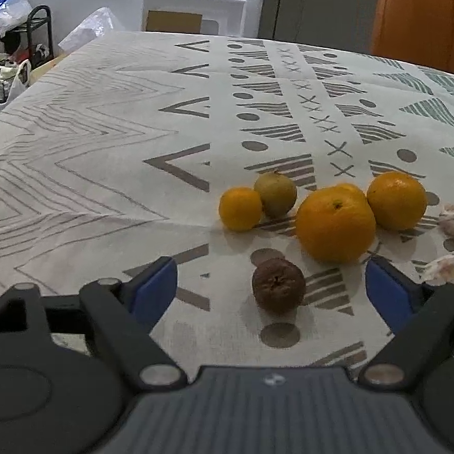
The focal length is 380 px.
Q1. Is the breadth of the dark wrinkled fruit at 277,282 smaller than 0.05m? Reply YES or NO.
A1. YES

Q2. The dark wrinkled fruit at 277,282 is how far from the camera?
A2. Around 6.6in.

